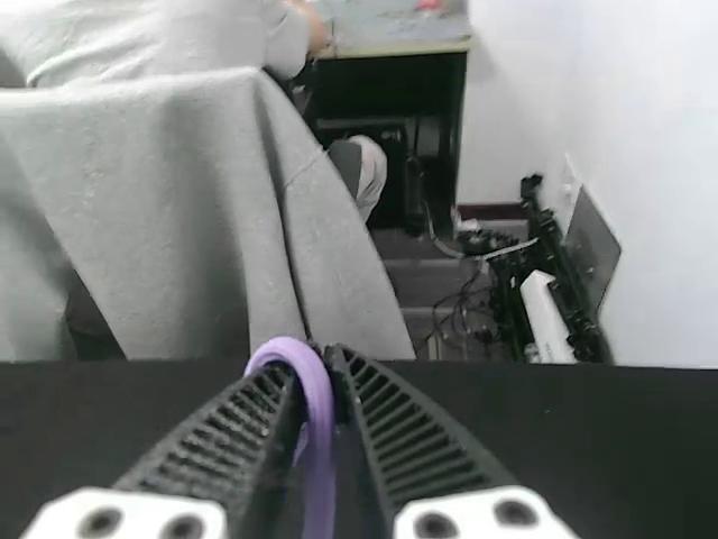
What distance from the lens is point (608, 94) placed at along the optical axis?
1.179 meters

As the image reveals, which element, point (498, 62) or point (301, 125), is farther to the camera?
point (498, 62)

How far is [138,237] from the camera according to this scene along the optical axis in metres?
0.569

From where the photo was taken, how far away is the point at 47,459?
1.447 feet

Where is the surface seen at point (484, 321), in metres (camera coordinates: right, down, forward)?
(0.401, 0.173, 1.534)

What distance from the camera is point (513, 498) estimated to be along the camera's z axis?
8.1 cm

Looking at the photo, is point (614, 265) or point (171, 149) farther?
point (614, 265)

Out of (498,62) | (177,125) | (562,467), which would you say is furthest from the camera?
(498,62)

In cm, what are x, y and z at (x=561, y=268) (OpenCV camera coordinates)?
(55.8, 1.2, 135.2)

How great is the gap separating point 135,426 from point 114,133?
11.16 inches

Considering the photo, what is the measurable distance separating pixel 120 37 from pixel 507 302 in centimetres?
115.7

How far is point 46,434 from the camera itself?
0.461 metres

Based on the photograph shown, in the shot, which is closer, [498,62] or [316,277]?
[316,277]

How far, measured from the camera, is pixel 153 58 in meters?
0.691

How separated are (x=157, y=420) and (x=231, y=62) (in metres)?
0.547

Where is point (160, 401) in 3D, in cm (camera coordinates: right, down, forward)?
(-17.9, 12.8, 47.7)

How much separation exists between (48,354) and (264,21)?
57.9cm

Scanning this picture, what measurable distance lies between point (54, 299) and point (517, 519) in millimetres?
684

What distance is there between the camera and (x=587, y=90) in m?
1.302

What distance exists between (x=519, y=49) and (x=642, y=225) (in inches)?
27.34

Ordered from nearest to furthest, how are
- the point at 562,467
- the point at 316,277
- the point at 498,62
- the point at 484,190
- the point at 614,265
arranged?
the point at 562,467 → the point at 316,277 → the point at 614,265 → the point at 498,62 → the point at 484,190

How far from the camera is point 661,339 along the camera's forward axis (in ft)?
3.142

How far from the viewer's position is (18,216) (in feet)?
1.956
